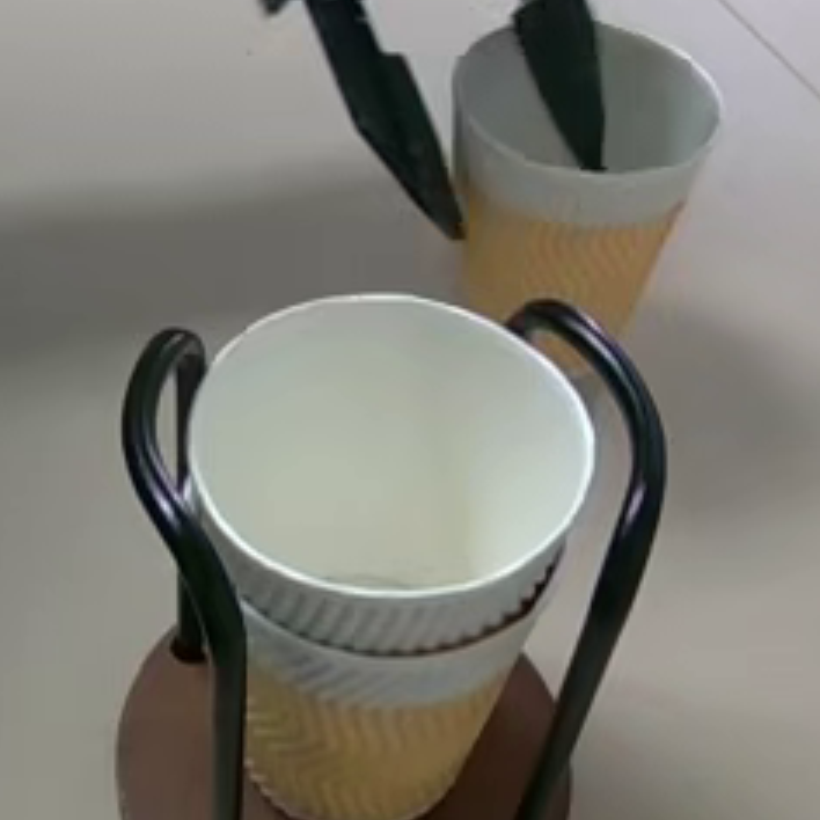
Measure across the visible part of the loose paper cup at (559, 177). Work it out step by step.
Real span ≈ 6.3 cm
Edges: (453, 177), (696, 177)
Span in the image = 696 − 453 = 243 px
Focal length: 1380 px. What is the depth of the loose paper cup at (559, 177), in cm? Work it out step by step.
Distance from the camera = focal length × real span / span in the image = 1380 × 6.3 / 243 = 35.8 cm
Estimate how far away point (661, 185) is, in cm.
34.2
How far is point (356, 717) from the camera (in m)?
0.255
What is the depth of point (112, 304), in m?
0.419
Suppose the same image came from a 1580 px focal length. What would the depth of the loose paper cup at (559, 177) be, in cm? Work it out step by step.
Distance from the camera = focal length × real span / span in the image = 1580 × 6.3 / 243 = 41.0 cm
